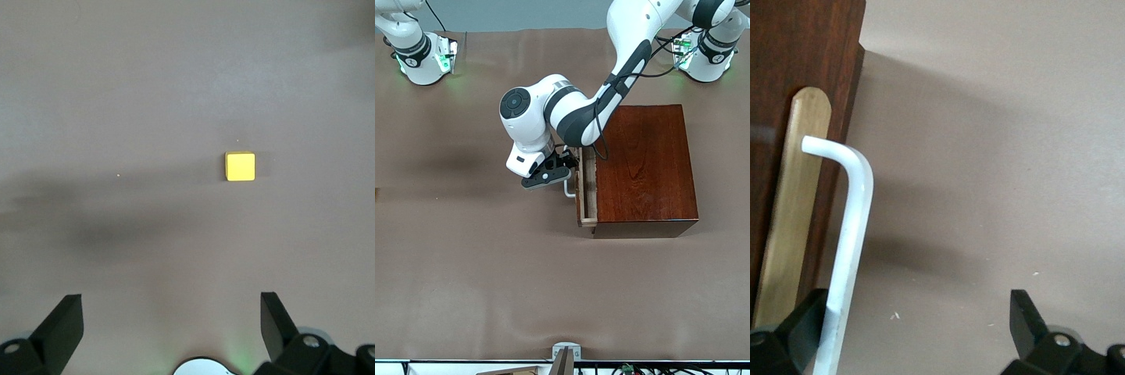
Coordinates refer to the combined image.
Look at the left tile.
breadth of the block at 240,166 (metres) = 0.056
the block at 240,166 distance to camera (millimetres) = 547
